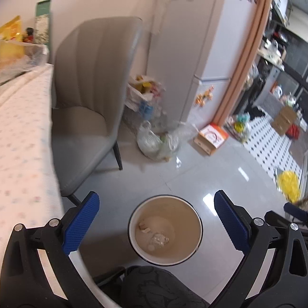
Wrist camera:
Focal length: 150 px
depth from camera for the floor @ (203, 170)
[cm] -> The depth is 107.5 centimetres.
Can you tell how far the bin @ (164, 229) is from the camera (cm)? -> Maybe 60.2 centimetres.
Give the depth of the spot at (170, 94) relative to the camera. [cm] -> Roughly 99.7 centimetres.
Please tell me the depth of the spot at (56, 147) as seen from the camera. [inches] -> Depth: 19.5 inches.
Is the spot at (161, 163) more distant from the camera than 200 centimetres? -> No
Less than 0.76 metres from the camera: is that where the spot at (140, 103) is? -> No
